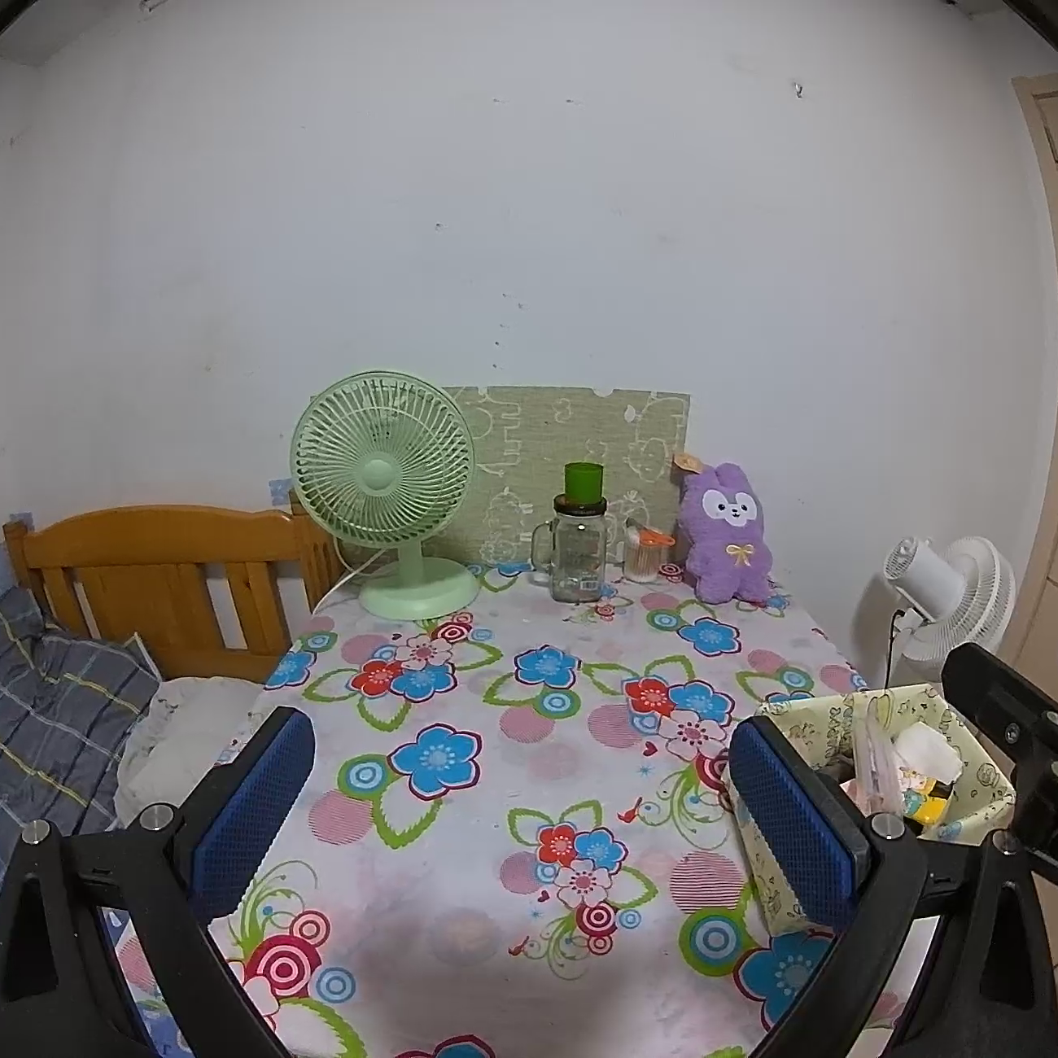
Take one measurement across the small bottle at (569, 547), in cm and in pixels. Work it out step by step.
Physical span ~ 19.0 cm
Edges: (569, 463), (569, 602)
Span in the image = 602 - 463 = 139 px
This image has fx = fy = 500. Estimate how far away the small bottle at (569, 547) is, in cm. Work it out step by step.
Depth = focal length * physical span / span in the image = 500 * 19.0 / 139 = 68.3 cm
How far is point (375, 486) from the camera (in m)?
0.529
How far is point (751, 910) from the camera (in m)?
0.266
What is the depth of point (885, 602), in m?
0.861
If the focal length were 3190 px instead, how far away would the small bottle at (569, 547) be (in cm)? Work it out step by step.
Depth = focal length * physical span / span in the image = 3190 * 19.0 / 139 = 436.0 cm
